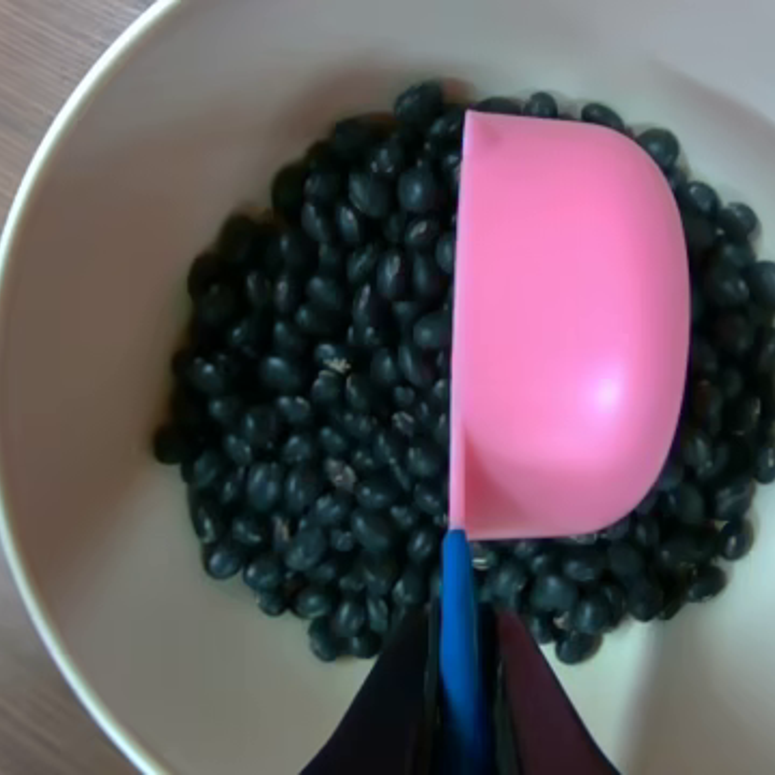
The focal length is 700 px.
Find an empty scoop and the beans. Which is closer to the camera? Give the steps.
Empty scoop: pixel (571, 323), depth ≈ 10.6 cm
Beans: pixel (302, 431), depth ≈ 16.2 cm
Comparison: 10.6 < 16.2
Closer to the camera: empty scoop
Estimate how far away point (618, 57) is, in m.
0.13
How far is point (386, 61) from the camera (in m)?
0.14
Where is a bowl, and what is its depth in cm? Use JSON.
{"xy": [65, 280], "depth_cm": 12.9}
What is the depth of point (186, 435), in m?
0.16
